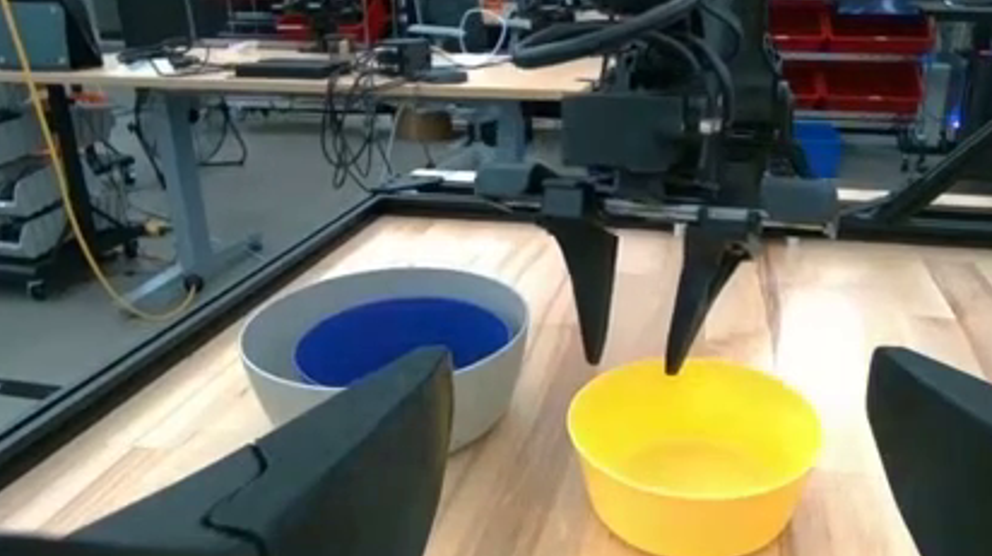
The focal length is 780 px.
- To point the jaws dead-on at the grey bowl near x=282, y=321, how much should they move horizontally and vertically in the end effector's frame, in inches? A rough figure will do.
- Left by 8 inches, then down by 5 inches.
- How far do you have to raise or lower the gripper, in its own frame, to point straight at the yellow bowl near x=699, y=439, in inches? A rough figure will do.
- Down by 7 inches.
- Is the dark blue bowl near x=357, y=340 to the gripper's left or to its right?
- Left.
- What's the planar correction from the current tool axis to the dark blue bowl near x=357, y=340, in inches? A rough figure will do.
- Left by 6 inches, then down by 6 inches.
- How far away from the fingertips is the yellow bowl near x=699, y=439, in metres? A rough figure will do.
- Roughly 0.32 metres.
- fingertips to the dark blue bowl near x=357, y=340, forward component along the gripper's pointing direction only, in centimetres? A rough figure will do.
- Roughly 33 centimetres.
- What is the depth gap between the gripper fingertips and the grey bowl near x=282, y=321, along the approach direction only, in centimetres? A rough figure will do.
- Roughly 32 centimetres.
